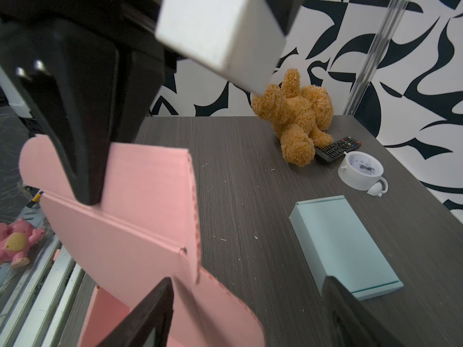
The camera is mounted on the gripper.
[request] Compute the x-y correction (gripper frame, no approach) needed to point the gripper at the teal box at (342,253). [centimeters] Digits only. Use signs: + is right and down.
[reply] [14, 14]
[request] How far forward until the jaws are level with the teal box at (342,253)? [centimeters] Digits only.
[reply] 15
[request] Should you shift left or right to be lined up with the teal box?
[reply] right
